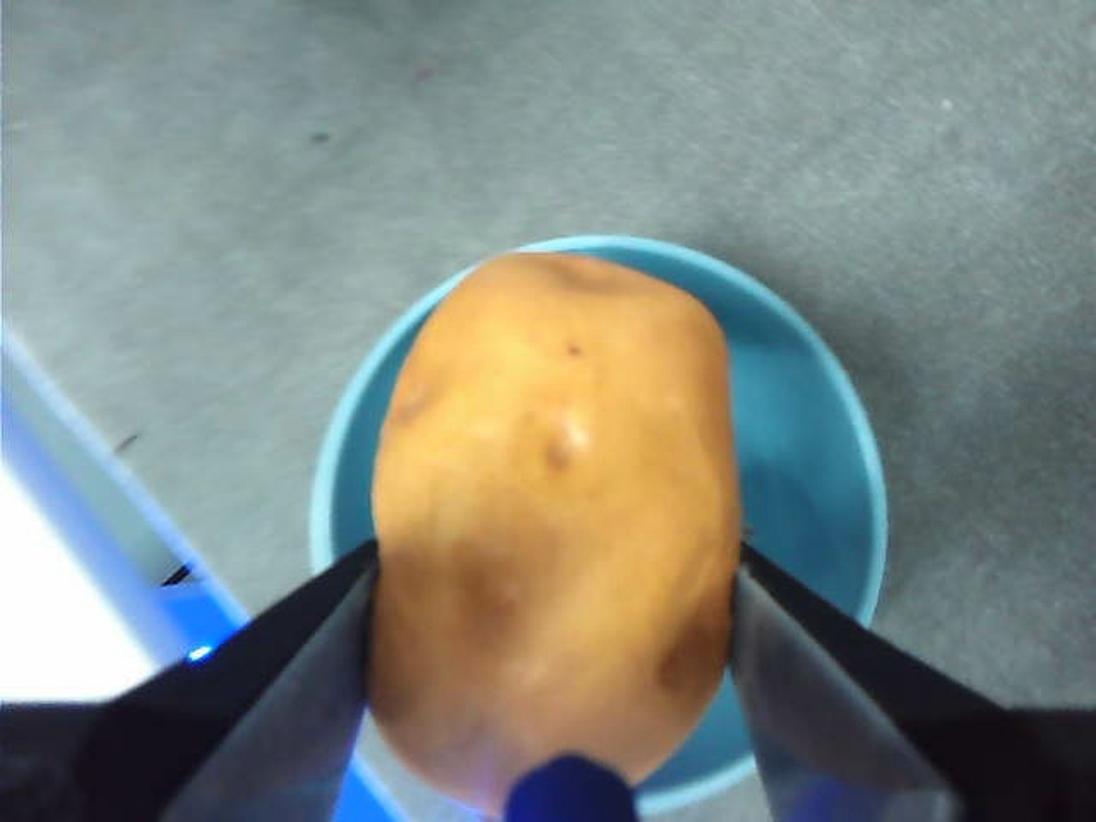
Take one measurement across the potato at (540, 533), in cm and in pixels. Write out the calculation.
Real size: about 5.2 cm
Edges: (373, 532), (738, 535)
Size in the image = sqrt((738 - 373)^2 + (535 - 532)^2) = 365 px
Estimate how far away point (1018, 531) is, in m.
0.209
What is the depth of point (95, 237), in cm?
24.1
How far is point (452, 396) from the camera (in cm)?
10.4
